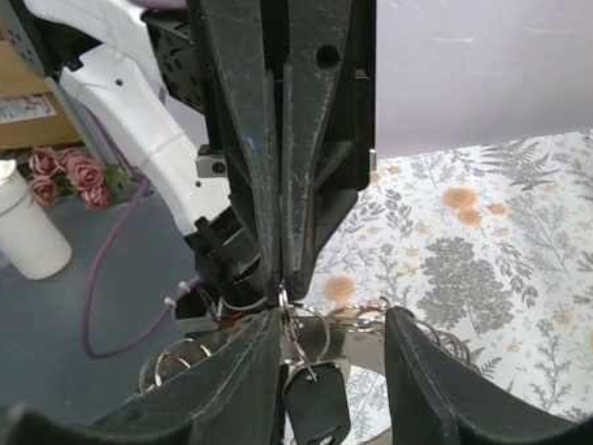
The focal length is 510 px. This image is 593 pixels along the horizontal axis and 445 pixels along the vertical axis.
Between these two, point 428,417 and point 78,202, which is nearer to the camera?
point 428,417

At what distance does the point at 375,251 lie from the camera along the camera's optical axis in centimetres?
65.9

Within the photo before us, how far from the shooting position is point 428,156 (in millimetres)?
783

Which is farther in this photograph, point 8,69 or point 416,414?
point 8,69

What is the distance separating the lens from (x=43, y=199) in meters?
0.903

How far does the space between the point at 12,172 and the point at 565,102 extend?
809 millimetres

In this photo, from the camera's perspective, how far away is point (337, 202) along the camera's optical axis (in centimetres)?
21.0

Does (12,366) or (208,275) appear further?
(12,366)

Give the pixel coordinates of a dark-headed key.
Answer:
(316, 407)

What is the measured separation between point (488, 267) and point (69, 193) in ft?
2.316

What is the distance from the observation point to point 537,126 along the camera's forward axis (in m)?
0.818

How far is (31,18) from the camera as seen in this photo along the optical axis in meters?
0.462

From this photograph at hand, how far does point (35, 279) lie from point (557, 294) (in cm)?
71.3

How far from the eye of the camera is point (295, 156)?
169mm

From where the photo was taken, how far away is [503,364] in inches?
19.60

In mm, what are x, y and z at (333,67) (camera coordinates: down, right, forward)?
(-52, 13, 176)

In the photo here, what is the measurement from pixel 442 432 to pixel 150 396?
0.158 ft

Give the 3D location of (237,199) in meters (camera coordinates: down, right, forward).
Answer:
(-0.009, -0.024, 0.218)
